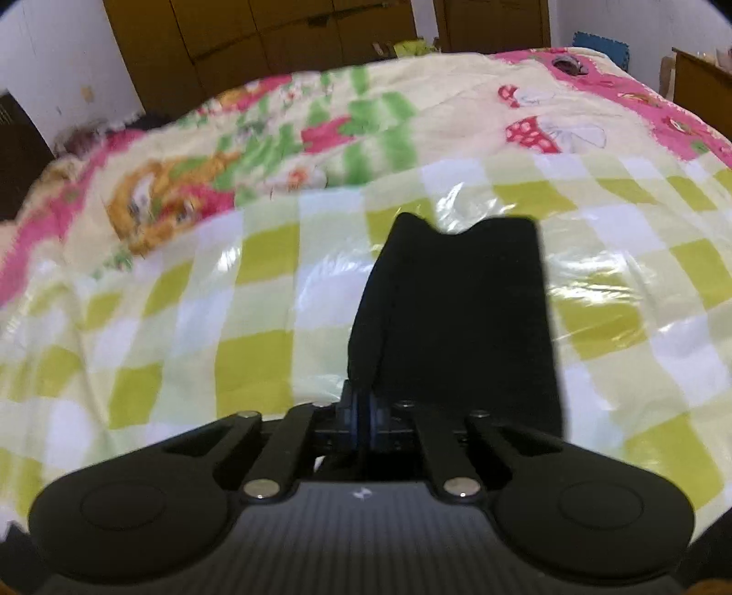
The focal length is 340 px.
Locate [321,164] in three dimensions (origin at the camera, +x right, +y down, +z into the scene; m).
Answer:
(-0.042, -0.153, 0.333)

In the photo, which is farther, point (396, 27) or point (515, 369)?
point (396, 27)

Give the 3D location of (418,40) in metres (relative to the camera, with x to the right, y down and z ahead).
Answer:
(0.333, -1.576, 1.523)

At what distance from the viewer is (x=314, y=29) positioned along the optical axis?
56.28 inches

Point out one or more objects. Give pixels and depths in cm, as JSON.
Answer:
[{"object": "sheet", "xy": [206, 320], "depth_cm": 24.5}, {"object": "cartoon-print quilt", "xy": [274, 137], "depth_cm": 48.8}, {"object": "pants", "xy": [457, 311], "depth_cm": 18.3}]

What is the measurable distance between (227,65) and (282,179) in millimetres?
1903

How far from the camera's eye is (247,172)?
38.1 centimetres

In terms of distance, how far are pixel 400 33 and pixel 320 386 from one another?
6.931 ft

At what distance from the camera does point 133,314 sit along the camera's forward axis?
0.932 ft

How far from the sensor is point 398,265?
207 millimetres

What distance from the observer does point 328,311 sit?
0.221 meters

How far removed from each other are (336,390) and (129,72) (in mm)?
2455

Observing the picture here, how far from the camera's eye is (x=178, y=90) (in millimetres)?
1580

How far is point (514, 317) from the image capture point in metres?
0.176

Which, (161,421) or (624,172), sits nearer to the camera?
(161,421)

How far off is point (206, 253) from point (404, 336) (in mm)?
219

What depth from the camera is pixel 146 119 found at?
3.827 ft

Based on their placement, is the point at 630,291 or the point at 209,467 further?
the point at 630,291
